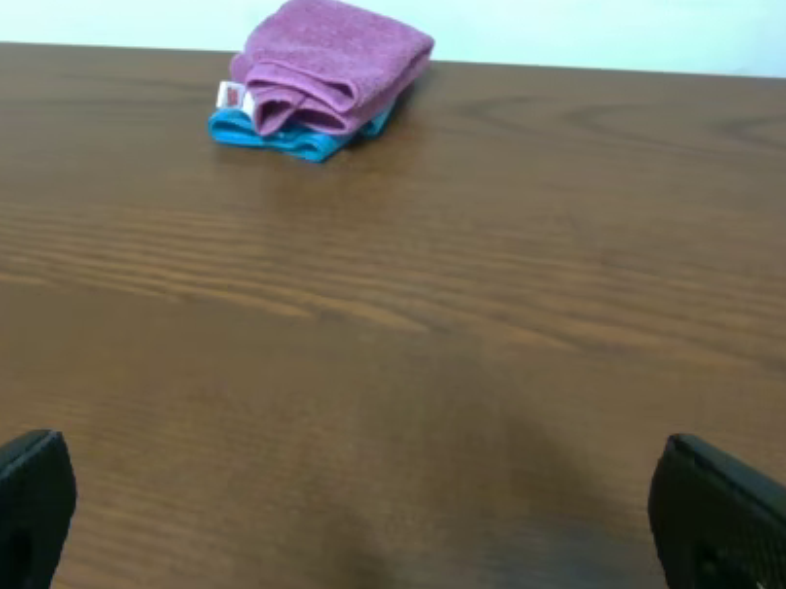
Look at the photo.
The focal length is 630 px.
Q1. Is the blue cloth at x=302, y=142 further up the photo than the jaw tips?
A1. Yes.

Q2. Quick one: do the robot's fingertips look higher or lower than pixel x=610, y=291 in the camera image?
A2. Lower.

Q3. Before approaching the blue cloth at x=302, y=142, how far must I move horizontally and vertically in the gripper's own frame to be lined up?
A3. 0.040 meters to the left, 0.066 meters down.

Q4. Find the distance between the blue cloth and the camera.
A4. 0.463 meters.

